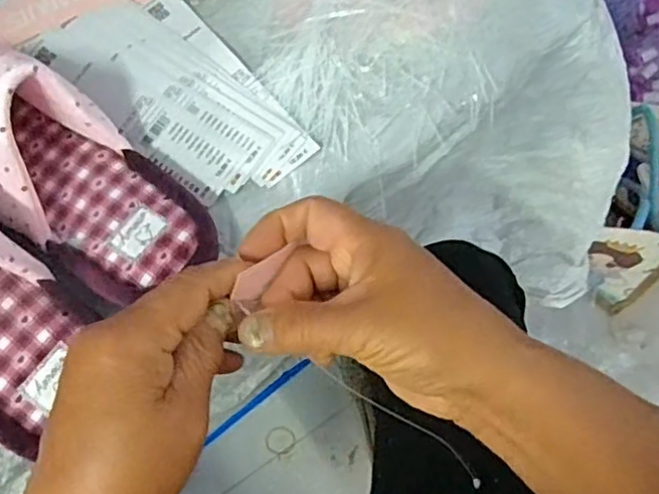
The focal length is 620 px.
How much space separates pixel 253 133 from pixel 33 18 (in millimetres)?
202

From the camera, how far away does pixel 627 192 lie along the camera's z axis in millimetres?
888

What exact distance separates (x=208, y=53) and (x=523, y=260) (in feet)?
1.462

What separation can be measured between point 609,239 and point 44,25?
2.164ft

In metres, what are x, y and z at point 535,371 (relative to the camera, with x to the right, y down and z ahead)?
(0.086, 0.053, 0.272)

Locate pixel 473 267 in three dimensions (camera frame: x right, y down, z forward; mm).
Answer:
(114, 16, 508)

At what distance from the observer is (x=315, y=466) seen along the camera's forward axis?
852 mm

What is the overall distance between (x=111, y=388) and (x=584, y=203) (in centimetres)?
52.6

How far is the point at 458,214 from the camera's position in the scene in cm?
67.0

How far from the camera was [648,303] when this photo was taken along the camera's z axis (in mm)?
930

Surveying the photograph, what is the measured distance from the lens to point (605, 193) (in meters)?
0.639

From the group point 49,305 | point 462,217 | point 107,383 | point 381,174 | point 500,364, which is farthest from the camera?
point 462,217

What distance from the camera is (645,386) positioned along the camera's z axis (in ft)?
2.863

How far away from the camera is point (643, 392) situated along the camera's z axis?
869 mm

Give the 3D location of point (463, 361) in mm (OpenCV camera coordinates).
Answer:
(56, 48, 269)

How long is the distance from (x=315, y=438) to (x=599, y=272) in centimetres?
44.4

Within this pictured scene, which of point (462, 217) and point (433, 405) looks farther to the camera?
point (462, 217)

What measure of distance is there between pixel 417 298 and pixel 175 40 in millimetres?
284

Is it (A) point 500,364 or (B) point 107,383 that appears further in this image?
(A) point 500,364

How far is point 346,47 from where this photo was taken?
432 mm

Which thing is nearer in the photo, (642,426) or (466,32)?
(642,426)

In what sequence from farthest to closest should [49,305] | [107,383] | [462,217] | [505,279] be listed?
[462,217] > [505,279] > [49,305] > [107,383]

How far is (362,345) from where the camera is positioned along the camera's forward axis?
27.4cm
